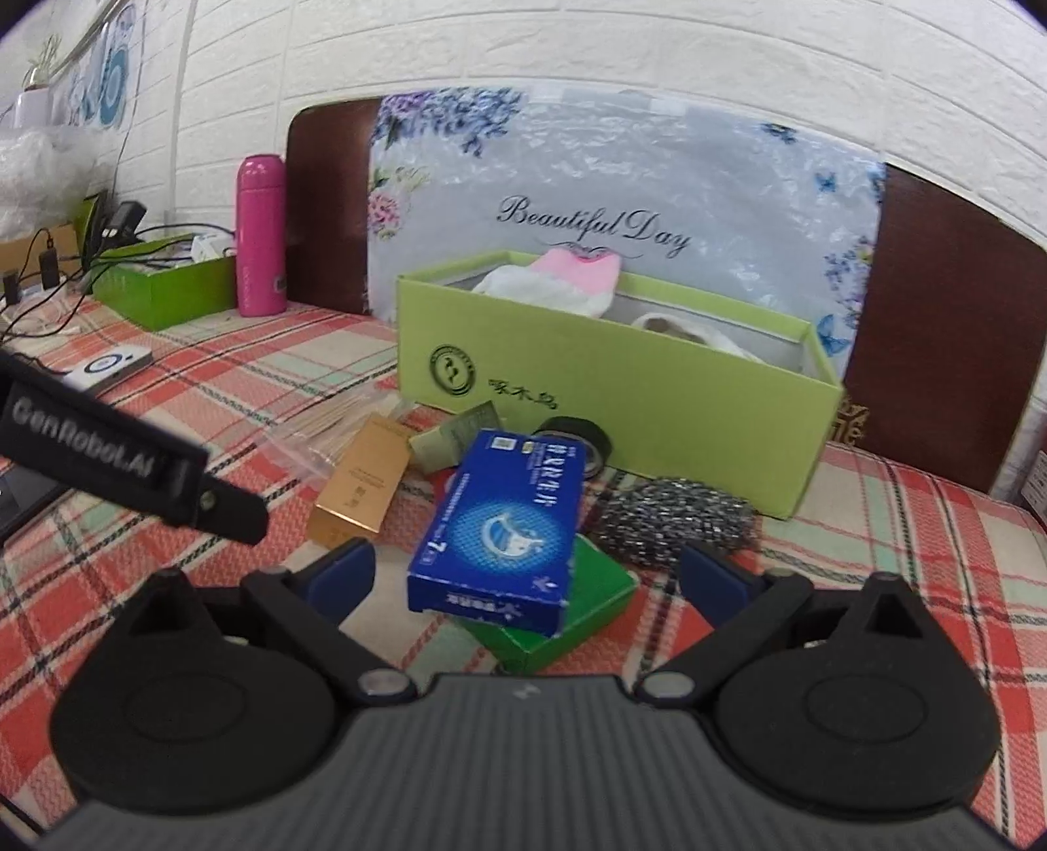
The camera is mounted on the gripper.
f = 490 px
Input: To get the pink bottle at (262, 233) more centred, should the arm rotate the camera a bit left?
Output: yes
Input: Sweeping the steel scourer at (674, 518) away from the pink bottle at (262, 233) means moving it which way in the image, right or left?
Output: right
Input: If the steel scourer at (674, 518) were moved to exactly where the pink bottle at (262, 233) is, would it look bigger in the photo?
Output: no
